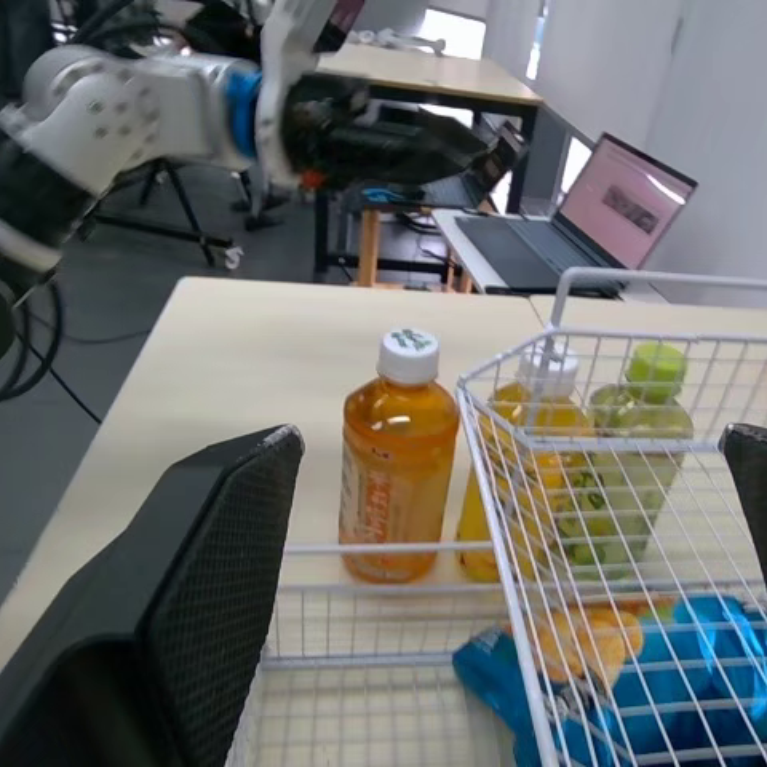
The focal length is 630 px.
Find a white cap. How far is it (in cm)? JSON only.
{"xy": [408, 355], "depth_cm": 32.8}
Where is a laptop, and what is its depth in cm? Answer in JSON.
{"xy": [628, 195], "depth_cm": 108.9}
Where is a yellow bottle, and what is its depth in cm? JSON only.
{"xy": [536, 403], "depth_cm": 31.9}
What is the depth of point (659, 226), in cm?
101.2
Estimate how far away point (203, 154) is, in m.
0.363
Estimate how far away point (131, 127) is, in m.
0.337
